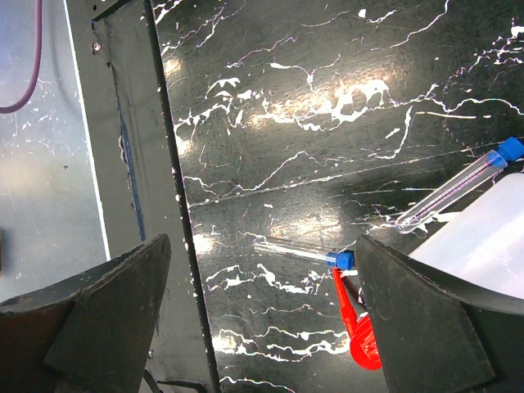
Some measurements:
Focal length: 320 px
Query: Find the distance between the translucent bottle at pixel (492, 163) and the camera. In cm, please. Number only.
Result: 19.4
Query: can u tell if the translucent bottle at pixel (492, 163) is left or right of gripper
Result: right
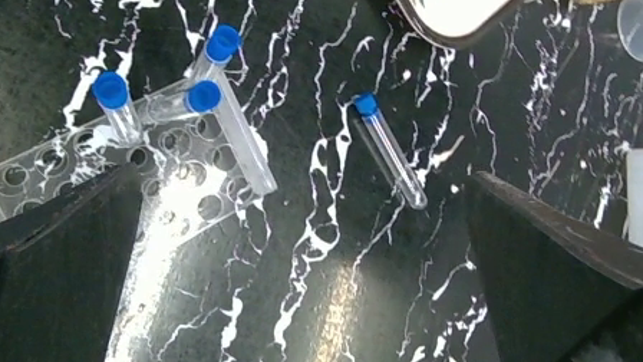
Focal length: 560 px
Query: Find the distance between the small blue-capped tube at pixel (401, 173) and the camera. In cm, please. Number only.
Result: 38.3
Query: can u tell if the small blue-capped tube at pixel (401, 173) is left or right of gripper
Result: right
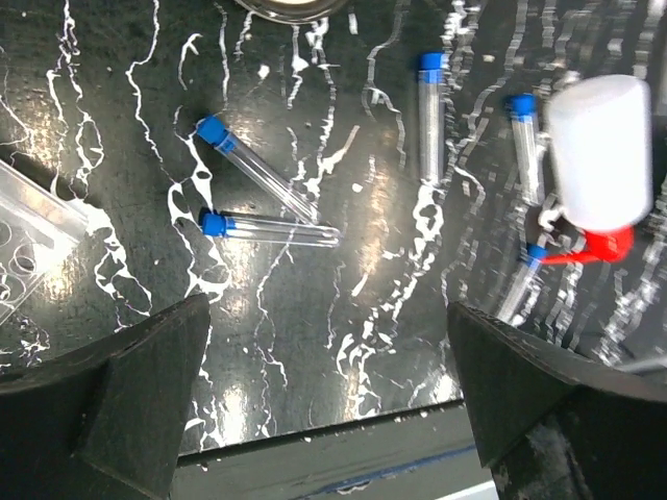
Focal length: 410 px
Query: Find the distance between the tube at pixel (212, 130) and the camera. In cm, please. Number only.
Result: 21.0
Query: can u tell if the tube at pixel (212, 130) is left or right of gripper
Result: left
